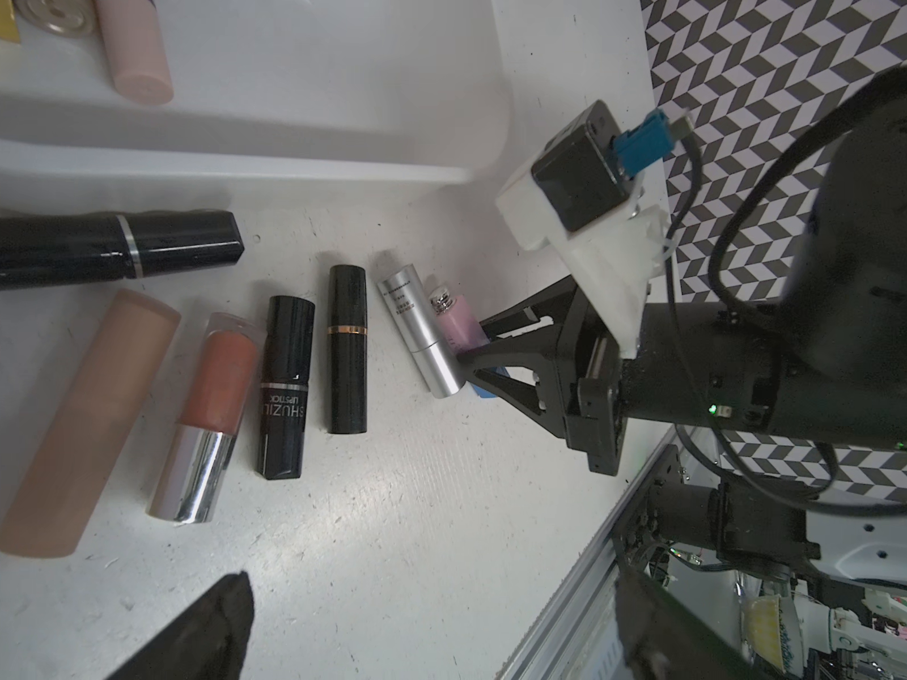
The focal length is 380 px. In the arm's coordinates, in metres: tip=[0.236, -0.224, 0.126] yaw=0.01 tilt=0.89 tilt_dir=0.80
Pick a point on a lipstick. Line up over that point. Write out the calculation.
Lipstick: pixel (183, 501)
Spot straight below the gripper: (259, 501)
Error right in the image ~ -0.035 m
Error up in the image ~ 0.007 m
Image right, in the arm's axes = (cos(yaw), sin(yaw)) = (cos(0.01), sin(0.01)) = (1.000, 0.010)
Image up, in the arm's axes = (-sin(yaw), cos(yaw)) = (-0.010, 1.000)
Move = error right * image right + error up * image up = -0.035 * (1.000, 0.010) + 0.007 * (-0.010, 1.000) = (-0.035, 0.007) m
Goal = tip + move = (0.236, -0.224) + (-0.035, 0.007) = (0.201, -0.217) m
Length of the move = sqrt((-0.035)**2 + 0.007**2) = 0.036 m
Already lined up (within 0.02 m)? 0.036 >= 0.02, so no
